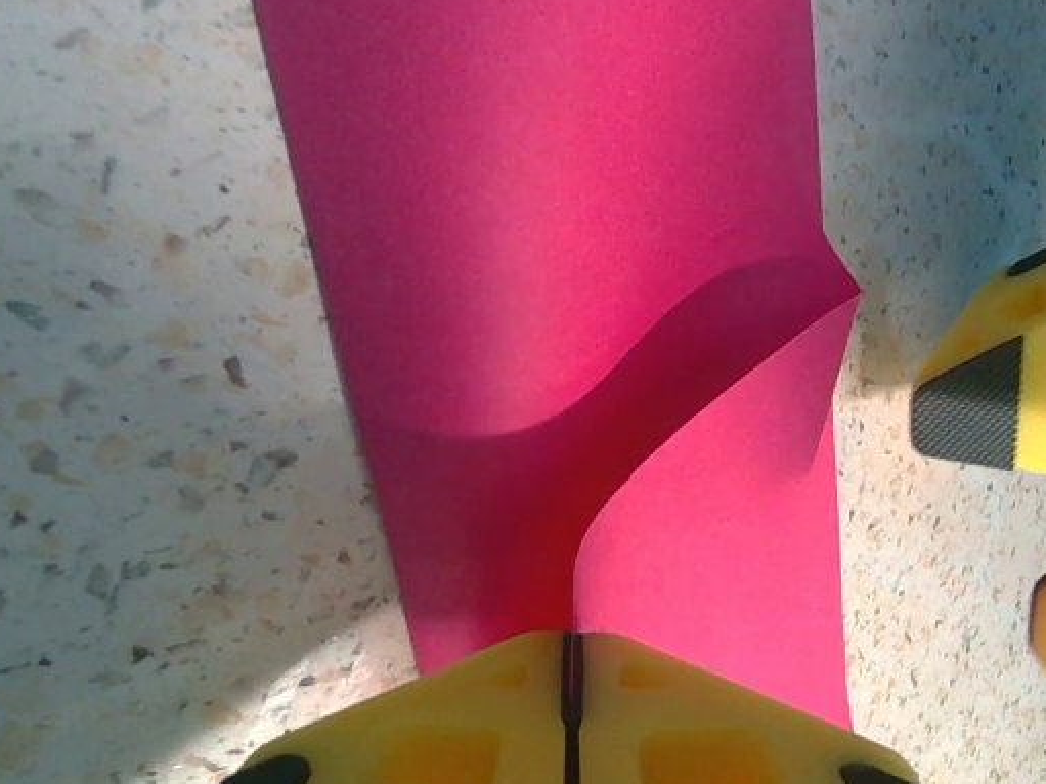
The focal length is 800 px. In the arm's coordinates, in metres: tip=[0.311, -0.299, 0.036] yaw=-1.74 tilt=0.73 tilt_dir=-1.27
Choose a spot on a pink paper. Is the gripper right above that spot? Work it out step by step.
Pink paper: pixel (523, 199)
Where the gripper would land: (471, 606)
Error right in the image ≈ 0.009 m
Error up in the image ≈ 0.055 m
Image right, in the arm's axes = (cos(yaw), sin(yaw)) = (cos(-1.74), sin(-1.74)) = (-0.168, -0.986)
Image up, in the arm's axes = (-sin(yaw), cos(yaw)) = (0.986, -0.168)
Move = error right · image right + error up · image up = 0.009 · (-0.168, -0.986) + 0.055 · (0.986, -0.168) = (0.053, -0.018) m
Target = tip + move = (0.311, -0.299) + (0.053, -0.018) = (0.364, -0.317) m
Distance to move = √(0.053² + (-0.018)²) = 0.056 m
Lined up (within 0.02 m)? 0.056 ≥ 0.02, so no
